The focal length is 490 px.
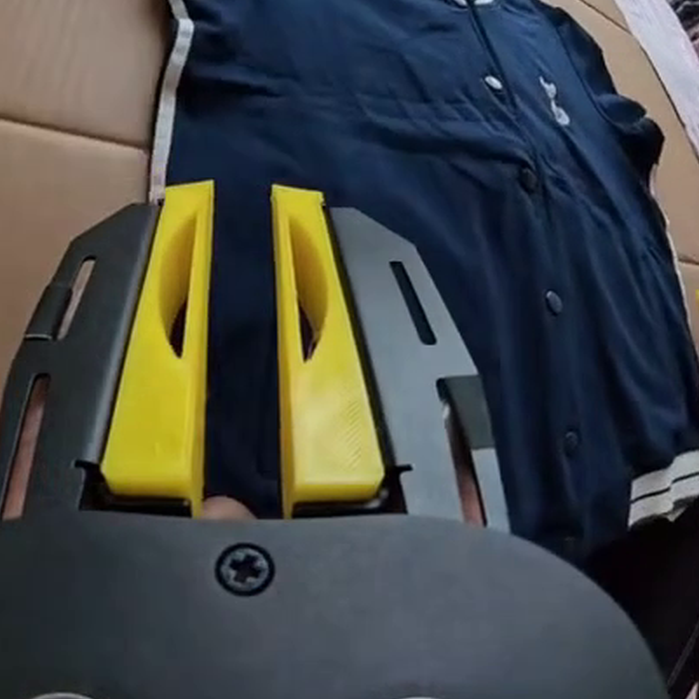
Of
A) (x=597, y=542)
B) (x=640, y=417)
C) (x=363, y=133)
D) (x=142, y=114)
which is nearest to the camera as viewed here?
(x=142, y=114)

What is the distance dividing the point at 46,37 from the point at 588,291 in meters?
0.44

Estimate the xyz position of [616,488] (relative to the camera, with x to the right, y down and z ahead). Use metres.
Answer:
(0.217, 0.124, 0.382)

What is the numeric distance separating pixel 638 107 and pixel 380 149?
20.08 inches

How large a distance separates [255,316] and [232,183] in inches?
2.75

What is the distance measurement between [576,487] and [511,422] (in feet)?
0.28

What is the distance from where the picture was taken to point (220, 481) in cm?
21.7

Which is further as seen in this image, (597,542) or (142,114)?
(597,542)

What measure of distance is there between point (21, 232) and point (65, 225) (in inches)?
0.82

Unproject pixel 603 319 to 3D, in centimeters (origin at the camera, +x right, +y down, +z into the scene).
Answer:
(22.0, -1.2, 40.9)

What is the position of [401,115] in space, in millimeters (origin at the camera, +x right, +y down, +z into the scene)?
(43, -162, 327)

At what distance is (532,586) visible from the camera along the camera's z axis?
6.1 centimetres

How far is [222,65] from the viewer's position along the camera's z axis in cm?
24.2

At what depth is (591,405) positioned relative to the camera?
1.247 ft

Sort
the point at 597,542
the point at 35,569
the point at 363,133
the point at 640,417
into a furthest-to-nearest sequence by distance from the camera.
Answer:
the point at 640,417
the point at 597,542
the point at 363,133
the point at 35,569

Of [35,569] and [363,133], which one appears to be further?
[363,133]

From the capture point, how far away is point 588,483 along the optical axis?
0.36 m

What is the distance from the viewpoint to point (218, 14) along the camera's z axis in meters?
0.24

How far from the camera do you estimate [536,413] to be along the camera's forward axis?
341mm

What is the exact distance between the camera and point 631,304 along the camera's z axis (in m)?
0.45

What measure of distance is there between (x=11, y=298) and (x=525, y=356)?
0.31 metres

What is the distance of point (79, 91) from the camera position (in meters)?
0.20

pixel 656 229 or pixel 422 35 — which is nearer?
pixel 422 35
